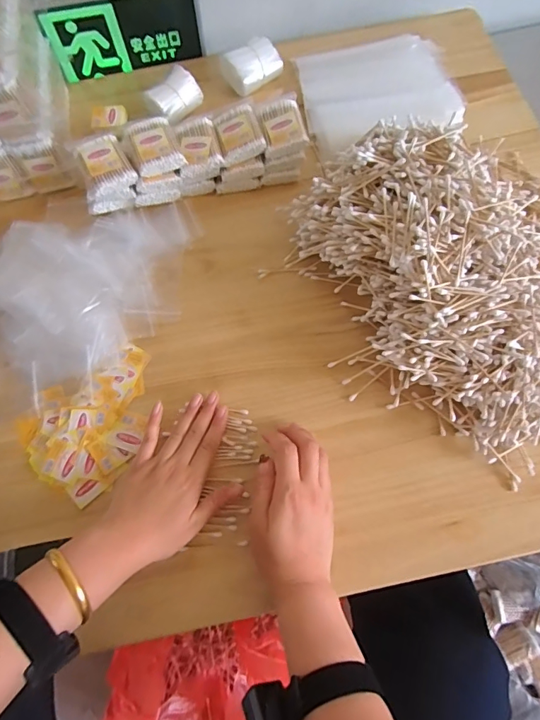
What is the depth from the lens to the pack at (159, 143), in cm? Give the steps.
Edges: (141, 120), (164, 174)
Actual size across the view ≈ 7.4 cm
Apparent size = sqrt((164 - 141)^2 + (174 - 120)^2) = 59 px
Focal length ≈ 440 px
Distance from the camera = focal length * actual size / apparent size = 440 * 7.4 / 59 = 55.2 cm
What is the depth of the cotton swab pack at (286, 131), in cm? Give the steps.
Edges: (275, 100), (288, 154)
Actual size across the view ≈ 7.1 cm
Apparent size = sqrt((288 - 275)^2 + (154 - 100)^2) = 56 px
Distance from the camera = focal length * actual size / apparent size = 440 * 7.1 / 56 = 55.8 cm
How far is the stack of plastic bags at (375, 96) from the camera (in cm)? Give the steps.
Edges: (309, 131), (457, 87)
Actual size across the view ≈ 22.1 cm
Apparent size = sqrt((457 - 309)^2 + (131 - 87)^2) = 154 px
Distance from the camera = focal length * actual size / apparent size = 440 * 22.1 / 154 = 63.1 cm
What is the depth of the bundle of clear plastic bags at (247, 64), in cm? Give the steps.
Edges: (225, 80), (277, 50)
Actual size across the view ≈ 8.7 cm
Apparent size = sqrt((277 - 225)^2 + (80 - 50)^2) = 60 px
Distance from the camera = focal length * actual size / apparent size = 440 * 8.7 / 60 = 63.8 cm
